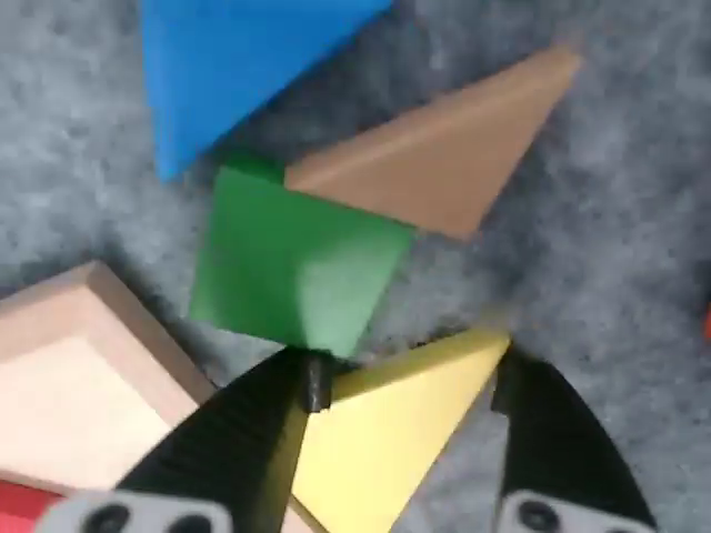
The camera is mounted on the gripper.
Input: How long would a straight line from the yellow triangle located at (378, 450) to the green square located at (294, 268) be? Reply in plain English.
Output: The 3D distance between the yellow triangle located at (378, 450) and the green square located at (294, 268) comes to 0.061 m.
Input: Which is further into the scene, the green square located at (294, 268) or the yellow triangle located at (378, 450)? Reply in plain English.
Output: Between the green square located at (294, 268) and the yellow triangle located at (378, 450), the one lying at greater depth is the yellow triangle.
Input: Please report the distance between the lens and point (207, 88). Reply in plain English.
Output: The picture puts point (207, 88) at a depth of 0.075 m.
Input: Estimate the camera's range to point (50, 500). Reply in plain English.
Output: Relative to the camera, point (50, 500) sits at a depth of 0.145 m.
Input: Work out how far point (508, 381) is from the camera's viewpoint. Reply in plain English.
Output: In camera coordinates, point (508, 381) has a depth of 0.114 m.
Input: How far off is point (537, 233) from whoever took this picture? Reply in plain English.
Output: From the look of it, point (537, 233) is 0.098 m from the camera.
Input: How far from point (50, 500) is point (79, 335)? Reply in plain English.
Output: Going straight from point (79, 335) to point (50, 500) covers 0.072 m.
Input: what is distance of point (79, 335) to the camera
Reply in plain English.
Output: Point (79, 335) is at a depth of 0.106 m.
